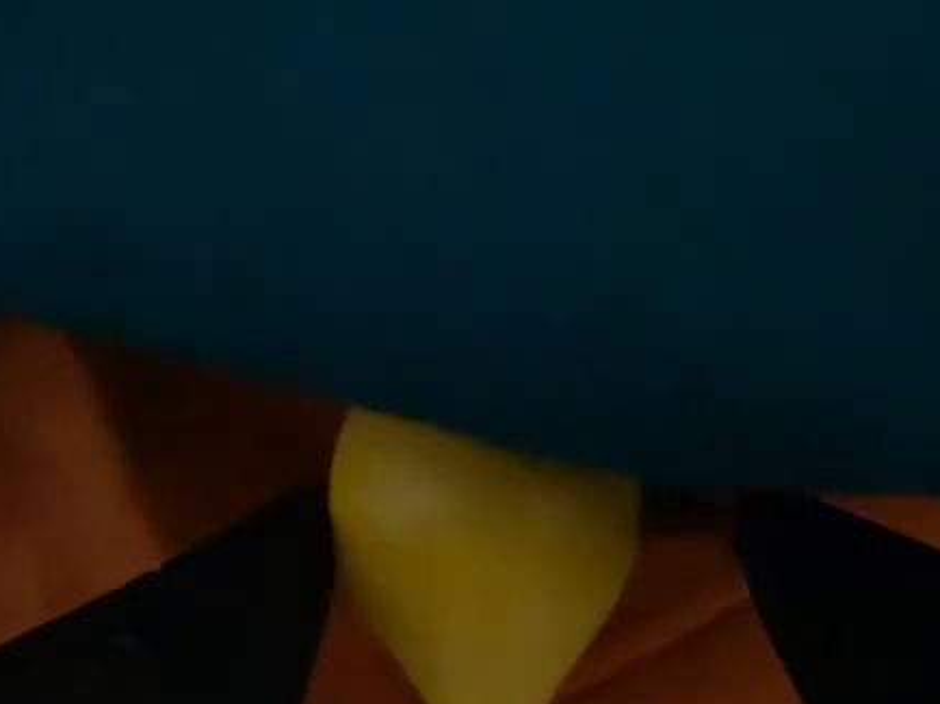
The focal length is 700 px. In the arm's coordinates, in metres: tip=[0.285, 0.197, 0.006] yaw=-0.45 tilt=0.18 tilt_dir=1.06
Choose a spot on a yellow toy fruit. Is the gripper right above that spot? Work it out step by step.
Yellow toy fruit: pixel (488, 533)
Spot straight below the gripper: (541, 518)
Error right in the image ≈ -0.010 m
Error up in the image ≈ 0.009 m (as if seen from straight overhead; perspective puts the point's pixel below the landing spot)
Image right, in the arm's axes = (cos(yaw), sin(yaw)) = (cos(-0.45), sin(-0.45)) = (0.900, -0.435)
Image up, in the arm's axes = (-sin(yaw), cos(yaw)) = (0.435, 0.900)
Move = error right × image right + error up × image up = -0.010 × (0.900, -0.435) + 0.009 × (0.435, 0.900) = (-0.005, 0.012) m
Goal = tip + move = (0.285, 0.197) + (-0.005, 0.012) = (0.280, 0.209) m
Distance to move = √((-0.005)² + 0.012²) = 0.013 m
Lined up (within 0.02 m)? 0.013 < 0.02, so yes
